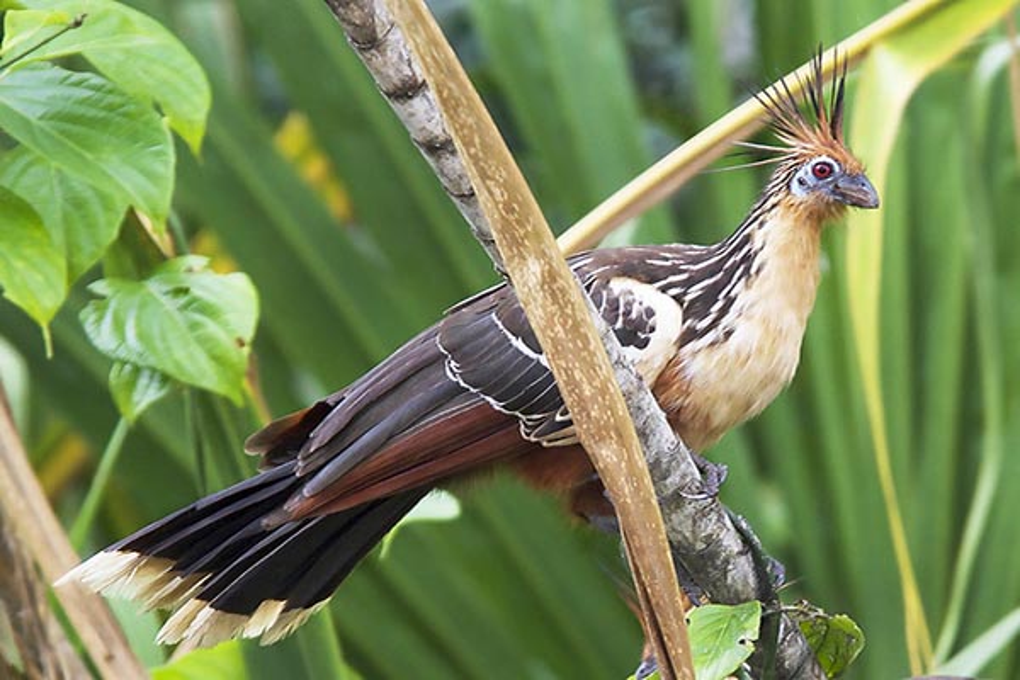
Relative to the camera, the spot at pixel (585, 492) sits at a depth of 63.4 in.
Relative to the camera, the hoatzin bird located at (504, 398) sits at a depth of 60.4 in.
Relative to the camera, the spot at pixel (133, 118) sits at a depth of 51.3 in.
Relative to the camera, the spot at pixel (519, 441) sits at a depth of 60.8 in.
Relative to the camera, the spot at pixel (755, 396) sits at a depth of 61.2 in.
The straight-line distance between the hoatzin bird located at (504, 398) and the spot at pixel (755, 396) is 7.0 in.
